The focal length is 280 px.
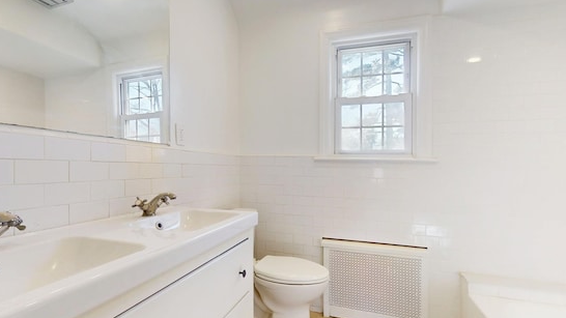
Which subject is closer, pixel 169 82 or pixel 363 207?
pixel 169 82

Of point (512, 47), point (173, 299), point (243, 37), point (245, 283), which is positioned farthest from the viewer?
point (243, 37)

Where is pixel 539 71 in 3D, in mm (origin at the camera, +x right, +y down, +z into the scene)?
(1576, -533, 1758)

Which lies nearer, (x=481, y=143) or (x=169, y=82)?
(x=169, y=82)

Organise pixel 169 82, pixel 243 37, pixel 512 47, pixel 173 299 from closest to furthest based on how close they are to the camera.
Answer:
pixel 173 299
pixel 169 82
pixel 512 47
pixel 243 37

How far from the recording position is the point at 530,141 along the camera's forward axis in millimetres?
1752

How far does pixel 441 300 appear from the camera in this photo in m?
1.85

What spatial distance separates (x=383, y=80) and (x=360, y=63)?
0.72ft

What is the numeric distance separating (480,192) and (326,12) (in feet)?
5.43

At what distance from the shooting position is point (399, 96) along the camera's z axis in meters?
2.04

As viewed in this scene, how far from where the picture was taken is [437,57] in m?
1.91

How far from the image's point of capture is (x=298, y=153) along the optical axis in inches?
85.7

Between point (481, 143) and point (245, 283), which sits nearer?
point (245, 283)

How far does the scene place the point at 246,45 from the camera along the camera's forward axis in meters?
2.32

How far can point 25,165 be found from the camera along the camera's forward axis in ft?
2.74

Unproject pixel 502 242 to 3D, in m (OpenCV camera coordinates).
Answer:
(1.40, 0.54, 1.78)

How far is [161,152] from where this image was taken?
141 centimetres

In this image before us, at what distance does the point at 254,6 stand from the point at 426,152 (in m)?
1.71

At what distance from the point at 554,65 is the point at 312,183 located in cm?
165

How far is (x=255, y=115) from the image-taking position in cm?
229

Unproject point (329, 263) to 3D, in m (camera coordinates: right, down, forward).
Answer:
(0.34, 0.77, 2.02)

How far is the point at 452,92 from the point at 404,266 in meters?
1.21

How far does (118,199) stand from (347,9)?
1.96 metres
